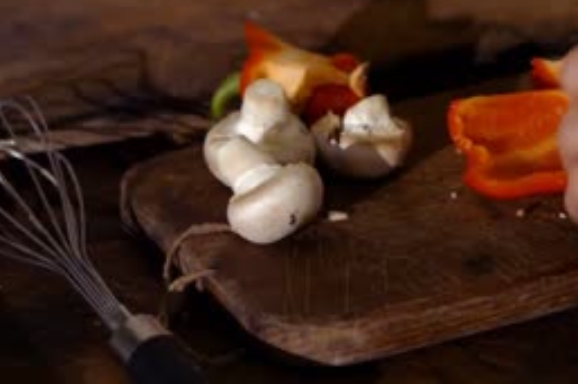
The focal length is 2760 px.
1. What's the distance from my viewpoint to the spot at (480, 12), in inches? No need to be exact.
66 in
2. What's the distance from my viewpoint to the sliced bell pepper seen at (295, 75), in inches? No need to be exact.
59 in
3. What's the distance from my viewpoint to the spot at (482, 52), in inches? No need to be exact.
64 in
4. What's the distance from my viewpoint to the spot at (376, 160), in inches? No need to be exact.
57 in
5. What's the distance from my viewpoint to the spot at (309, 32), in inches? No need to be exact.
65 in
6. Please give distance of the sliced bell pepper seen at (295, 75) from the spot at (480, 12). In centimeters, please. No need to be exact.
22 cm
